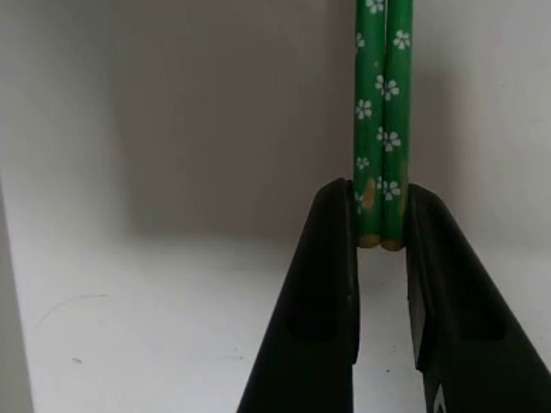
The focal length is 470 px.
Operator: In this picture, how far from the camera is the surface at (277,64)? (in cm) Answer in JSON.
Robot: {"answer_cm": 14.0}
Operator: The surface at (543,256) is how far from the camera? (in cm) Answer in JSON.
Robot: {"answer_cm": 14.9}
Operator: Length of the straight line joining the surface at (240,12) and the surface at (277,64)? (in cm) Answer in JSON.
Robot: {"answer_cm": 1.8}
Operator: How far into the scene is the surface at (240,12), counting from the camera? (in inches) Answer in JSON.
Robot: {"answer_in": 5.4}
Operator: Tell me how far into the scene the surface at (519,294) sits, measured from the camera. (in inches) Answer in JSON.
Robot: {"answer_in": 5.9}
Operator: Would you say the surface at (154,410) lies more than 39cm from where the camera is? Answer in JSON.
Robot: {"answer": false}
